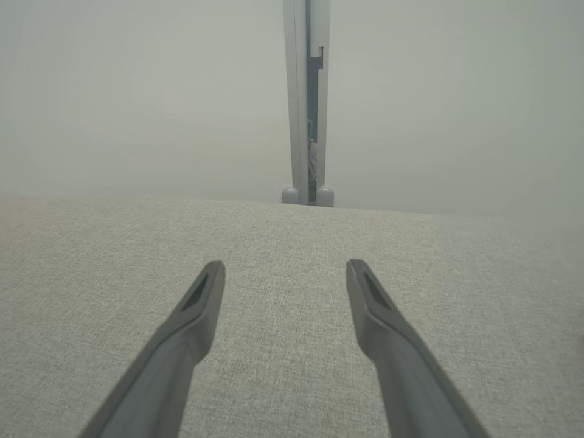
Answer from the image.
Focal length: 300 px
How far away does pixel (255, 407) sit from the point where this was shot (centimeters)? 14.7 centimeters
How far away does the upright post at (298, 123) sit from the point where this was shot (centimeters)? 60.3 centimeters
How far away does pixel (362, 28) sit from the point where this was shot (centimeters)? 50.7 centimeters
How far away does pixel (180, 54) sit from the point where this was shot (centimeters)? 56.4 centimeters
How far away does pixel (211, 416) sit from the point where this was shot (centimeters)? 14.4 centimeters
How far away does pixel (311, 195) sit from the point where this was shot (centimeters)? 69.9 centimeters
